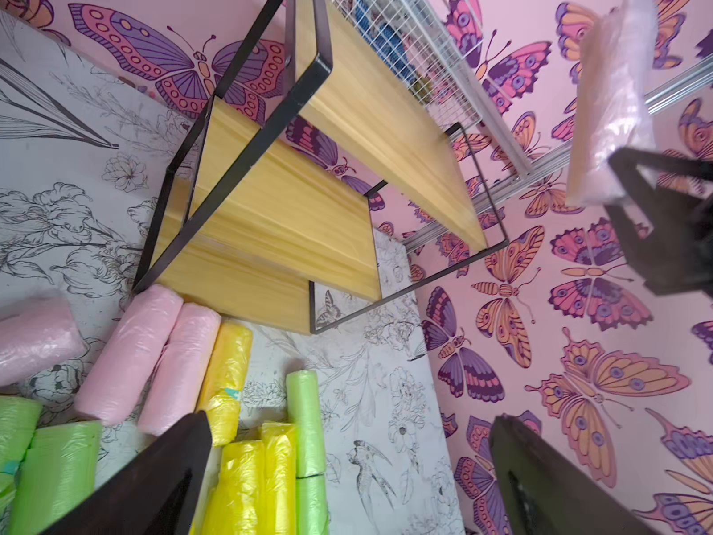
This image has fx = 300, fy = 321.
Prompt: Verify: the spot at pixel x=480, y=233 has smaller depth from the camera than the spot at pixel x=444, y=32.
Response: yes

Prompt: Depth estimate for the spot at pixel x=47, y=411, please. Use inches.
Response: 11.5 inches

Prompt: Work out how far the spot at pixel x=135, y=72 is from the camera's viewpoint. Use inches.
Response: 19.9 inches

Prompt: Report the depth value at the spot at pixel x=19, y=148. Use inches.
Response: 13.9 inches

